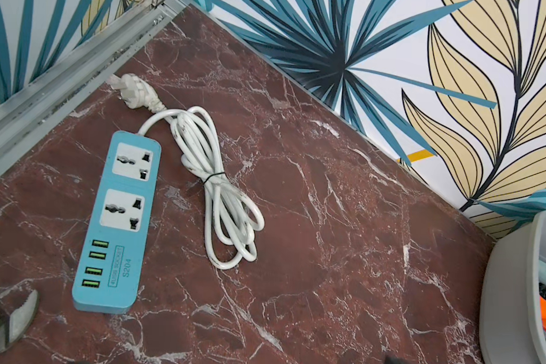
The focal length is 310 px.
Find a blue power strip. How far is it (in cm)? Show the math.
Pixel: (112, 254)
Endpoints: (100, 312), (136, 135)
Span in pixels = sqrt((136 - 100)^2 + (312 - 135)^2) = 181 px
Physical span ≈ 16.0 cm
Depth = focal length * physical span / span in pixels = 310 * 16.0 / 181 = 27.4 cm
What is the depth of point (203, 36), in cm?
46.7
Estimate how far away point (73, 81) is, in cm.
36.7
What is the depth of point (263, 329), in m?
0.319
